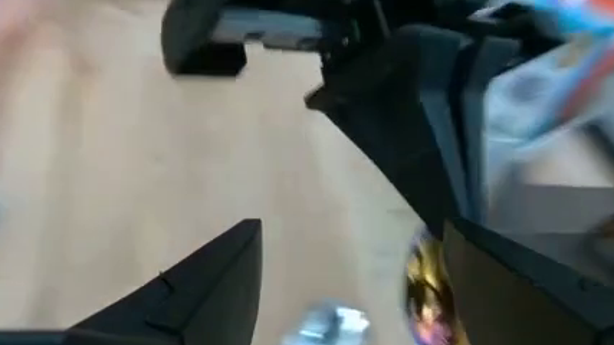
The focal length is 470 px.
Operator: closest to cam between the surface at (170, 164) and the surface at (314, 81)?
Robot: the surface at (170, 164)
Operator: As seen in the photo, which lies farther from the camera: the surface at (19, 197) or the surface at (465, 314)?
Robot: the surface at (19, 197)
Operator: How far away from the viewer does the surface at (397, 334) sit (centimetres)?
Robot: 30.0 cm
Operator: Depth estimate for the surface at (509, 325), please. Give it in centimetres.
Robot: 7.8 cm
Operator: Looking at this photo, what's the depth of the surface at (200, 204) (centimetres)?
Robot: 32.6 cm
